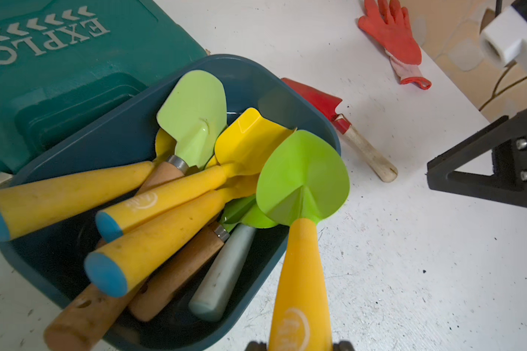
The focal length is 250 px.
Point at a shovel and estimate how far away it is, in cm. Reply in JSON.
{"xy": [323, 101], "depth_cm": 33.3}
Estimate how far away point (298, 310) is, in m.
0.085
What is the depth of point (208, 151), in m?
0.243
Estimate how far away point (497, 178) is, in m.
0.197
